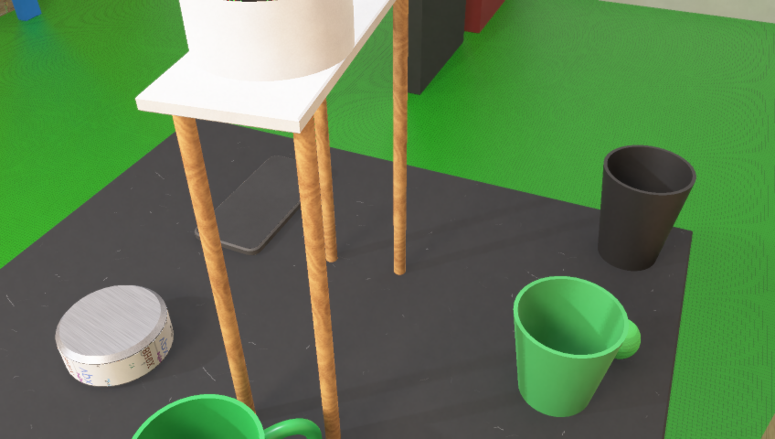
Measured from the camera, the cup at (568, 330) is 54 centimeters away.
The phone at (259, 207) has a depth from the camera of 71 centimeters.
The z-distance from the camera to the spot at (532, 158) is 229 centimeters.
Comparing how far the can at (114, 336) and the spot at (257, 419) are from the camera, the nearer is the spot at (257, 419).
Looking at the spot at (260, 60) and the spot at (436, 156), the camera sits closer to the spot at (260, 60).
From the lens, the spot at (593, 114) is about 251 centimeters away.
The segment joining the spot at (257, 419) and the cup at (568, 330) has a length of 25 centimeters.
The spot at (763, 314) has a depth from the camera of 174 centimeters.
